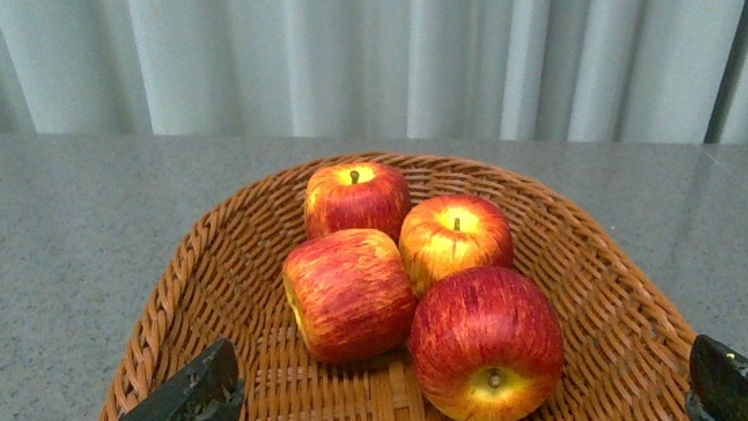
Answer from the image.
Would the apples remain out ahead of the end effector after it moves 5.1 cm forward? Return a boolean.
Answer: True
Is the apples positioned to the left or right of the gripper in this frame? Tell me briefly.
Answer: Easy: right.
